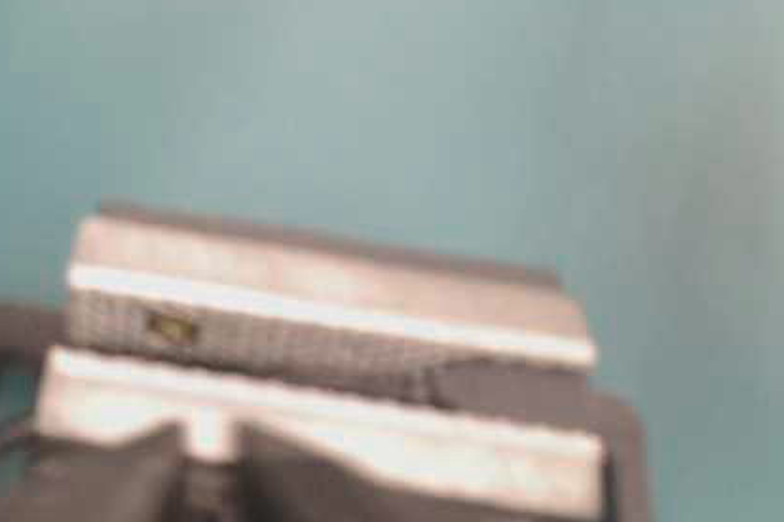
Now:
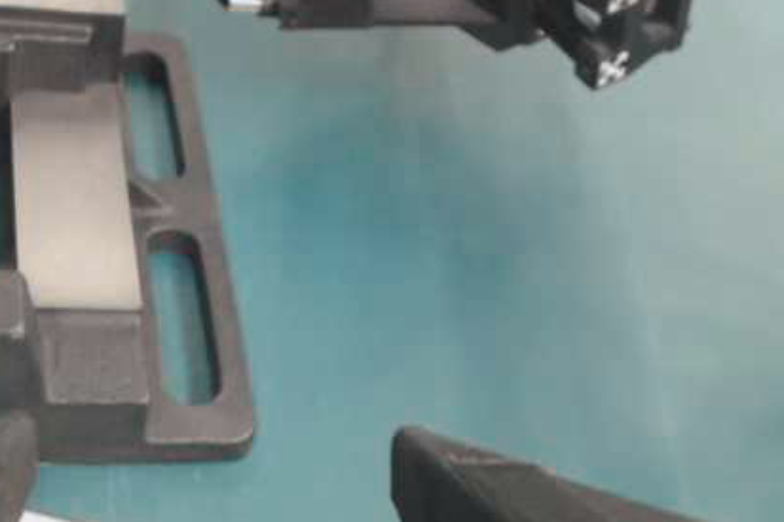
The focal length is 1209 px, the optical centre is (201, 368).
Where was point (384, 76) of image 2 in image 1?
out of view
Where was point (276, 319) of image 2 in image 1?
out of view
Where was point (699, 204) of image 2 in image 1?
out of view
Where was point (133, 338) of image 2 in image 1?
out of view
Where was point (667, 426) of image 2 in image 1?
out of view
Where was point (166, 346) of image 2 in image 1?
out of view
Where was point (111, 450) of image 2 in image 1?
out of view
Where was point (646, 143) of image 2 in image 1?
out of view
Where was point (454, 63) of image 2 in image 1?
out of view
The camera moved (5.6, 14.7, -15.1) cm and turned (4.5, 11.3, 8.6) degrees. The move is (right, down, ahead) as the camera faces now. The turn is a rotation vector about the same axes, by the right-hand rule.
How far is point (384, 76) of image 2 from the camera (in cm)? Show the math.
Match in image 1: out of view, so can't triangulate
Depth by eye ≈ 47.7 cm
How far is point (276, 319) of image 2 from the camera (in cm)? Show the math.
Match in image 1: out of view, so can't triangulate
Depth by eye ≈ 38.5 cm
